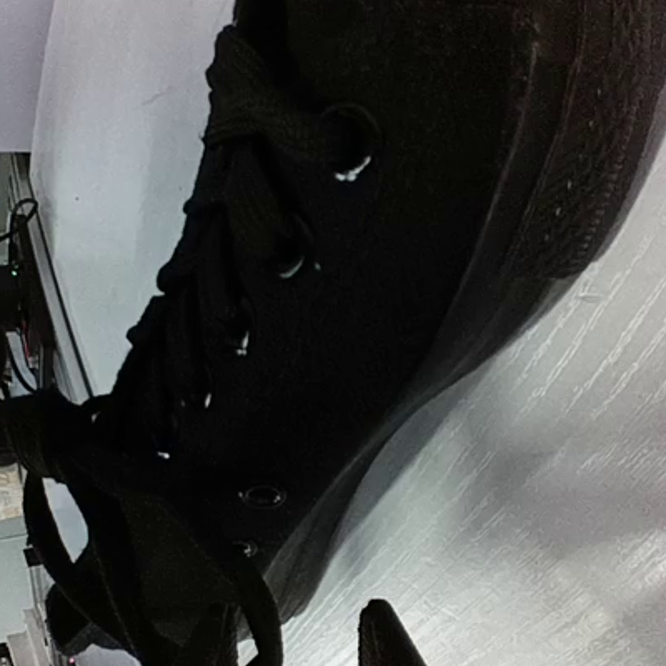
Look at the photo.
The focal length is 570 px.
Input: Which way should the end effector shift to line up with the shoe at column 420, row 160, left or right?
Output: right
Input: How far does the arm still need to advance before the fingertips are even with the shoe at column 420, row 160?
Output: 0.6 centimetres
Input: up or down, gripper frame, gripper line to the shoe at column 420, row 160, how far
Output: 7.7 centimetres up
